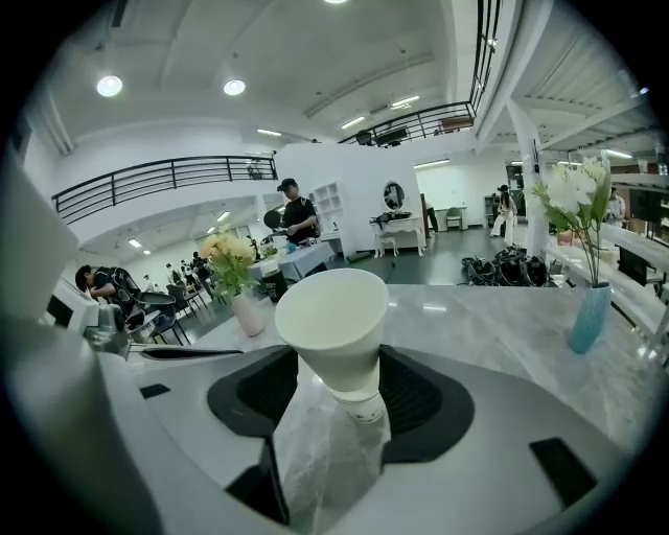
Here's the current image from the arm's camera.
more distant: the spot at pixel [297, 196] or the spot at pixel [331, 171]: the spot at pixel [331, 171]
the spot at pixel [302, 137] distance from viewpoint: 15 ft
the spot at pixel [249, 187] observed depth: 12 ft
